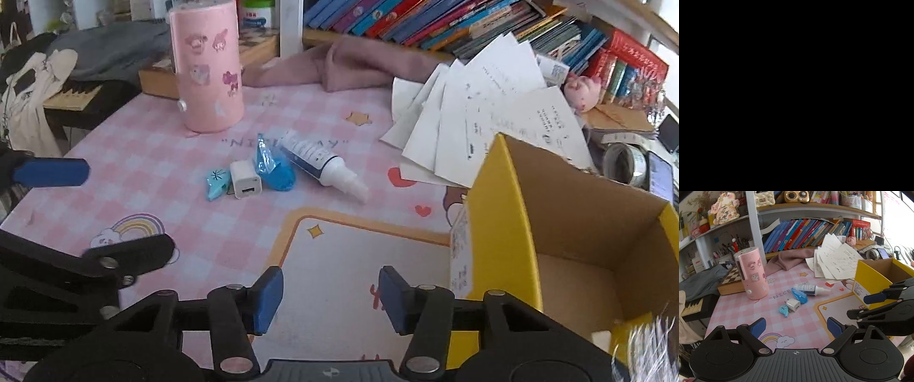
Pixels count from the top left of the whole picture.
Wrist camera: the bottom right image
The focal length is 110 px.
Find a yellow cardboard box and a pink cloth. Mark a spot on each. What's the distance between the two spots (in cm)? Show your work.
Yellow cardboard box: pixel (868, 280), depth ≈ 25.9 cm
Pink cloth: pixel (787, 260), depth ≈ 54.0 cm
Offset in the image plane ≈ 27.9 cm
Depth offset = 54.0 - 25.9 = 28.1 cm
Distance = √(offset in the image plane² + depth offset²) = √(27.9² + 28.1²) = 39.6 cm
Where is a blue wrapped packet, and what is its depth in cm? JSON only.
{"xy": [799, 295], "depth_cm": 31.0}
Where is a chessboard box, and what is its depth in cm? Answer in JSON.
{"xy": [730, 282], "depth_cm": 38.3}
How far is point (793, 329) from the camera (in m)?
0.261
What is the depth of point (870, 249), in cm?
53.9
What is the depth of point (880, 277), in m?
0.214
